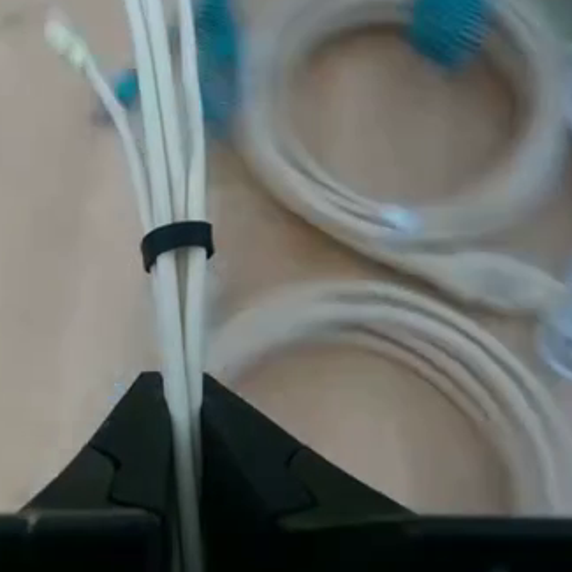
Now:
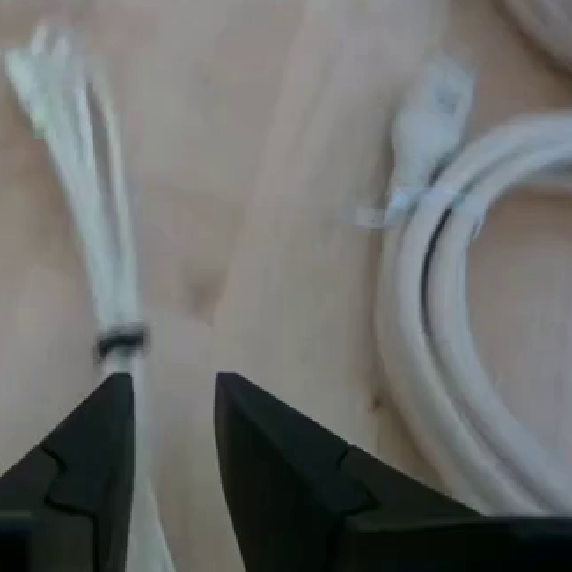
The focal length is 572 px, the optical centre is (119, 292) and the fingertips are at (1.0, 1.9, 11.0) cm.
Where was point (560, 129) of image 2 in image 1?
[303, 297]
